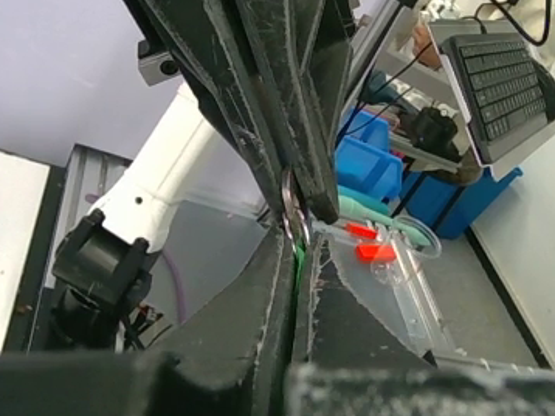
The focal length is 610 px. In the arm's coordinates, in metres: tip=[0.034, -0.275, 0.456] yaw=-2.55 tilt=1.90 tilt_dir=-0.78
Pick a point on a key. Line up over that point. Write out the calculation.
Key: pixel (296, 252)
Going straight down, the gripper lands: below the image
Offset right in the image ~ -0.006 m
Offset up in the image ~ -0.019 m (measured in the arm's xy plane; from this camera angle, the point appears above the landing spot)
Image right, in the arm's axes = (cos(yaw), sin(yaw)) = (cos(-2.55), sin(-2.55)) = (-0.830, -0.558)
Image up, in the arm's axes = (-sin(yaw), cos(yaw)) = (0.558, -0.830)
Move = offset right * image right + offset up * image up = -0.006 * (-0.830, -0.558) + (-0.019) * (0.558, -0.830) = (-0.006, 0.019) m
New position = tip + move = (0.034, -0.275) + (-0.006, 0.019) = (0.028, -0.256) m
Length of the move = sqrt((-0.006)**2 + 0.019**2) = 0.01992 m
Already lined up (within 0.02 m)? 0.01992 < 0.02, so yes
